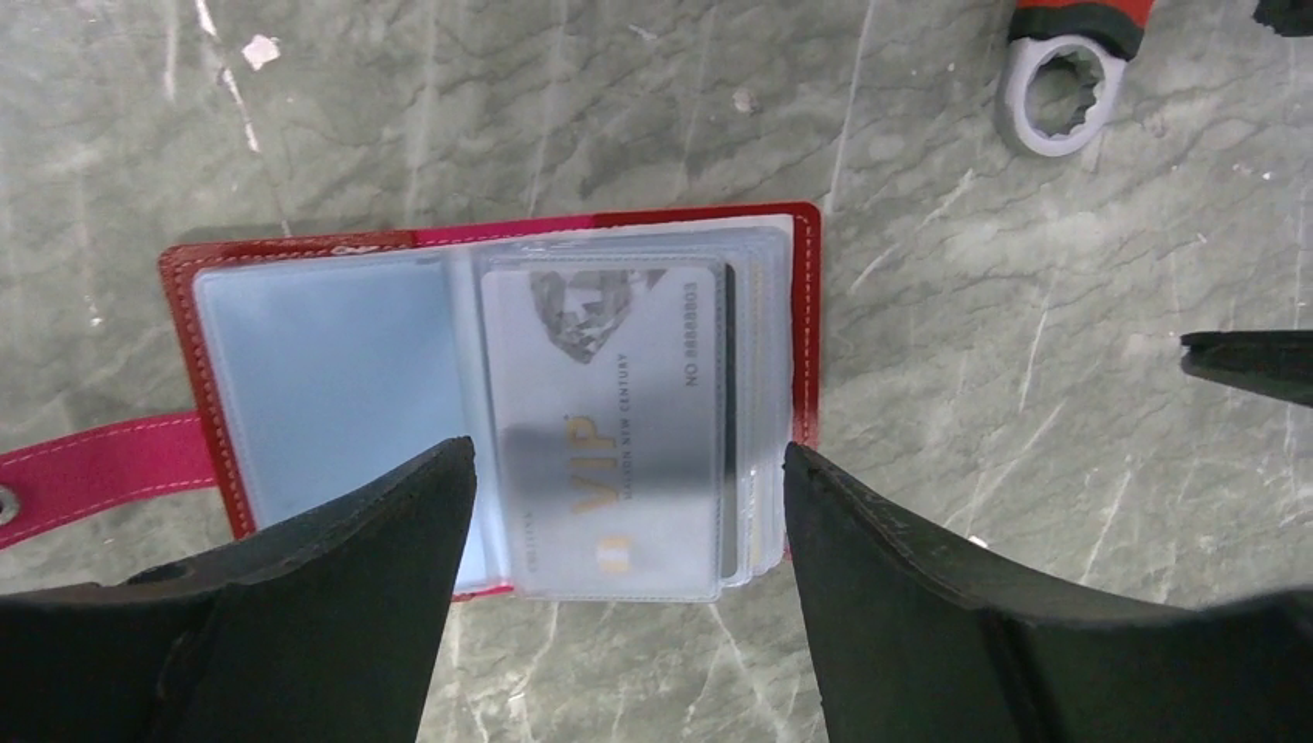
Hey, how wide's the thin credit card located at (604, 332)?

5.6 centimeters wide.

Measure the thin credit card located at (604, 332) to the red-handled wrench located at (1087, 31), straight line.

About 13.9 centimeters, straight-line.

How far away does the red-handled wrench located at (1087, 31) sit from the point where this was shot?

It's about 16.2 centimeters away.

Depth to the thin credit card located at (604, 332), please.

Looks like 15.8 centimeters.

